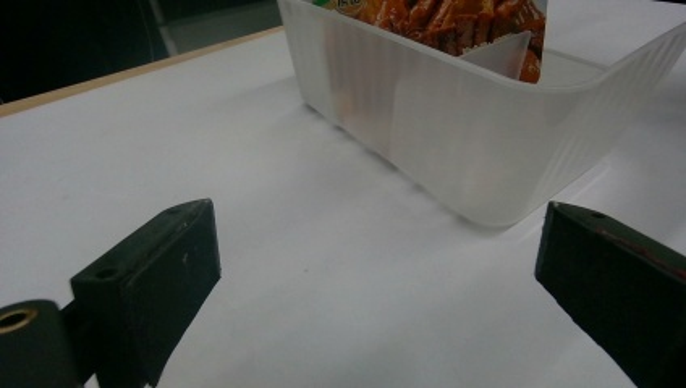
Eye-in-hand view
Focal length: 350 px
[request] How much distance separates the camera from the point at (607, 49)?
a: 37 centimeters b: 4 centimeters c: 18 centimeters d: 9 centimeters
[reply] a
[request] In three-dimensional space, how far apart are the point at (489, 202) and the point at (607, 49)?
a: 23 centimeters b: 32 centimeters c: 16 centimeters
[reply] b
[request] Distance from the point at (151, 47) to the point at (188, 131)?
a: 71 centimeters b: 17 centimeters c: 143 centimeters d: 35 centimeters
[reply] c
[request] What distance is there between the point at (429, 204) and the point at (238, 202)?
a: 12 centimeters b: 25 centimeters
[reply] a
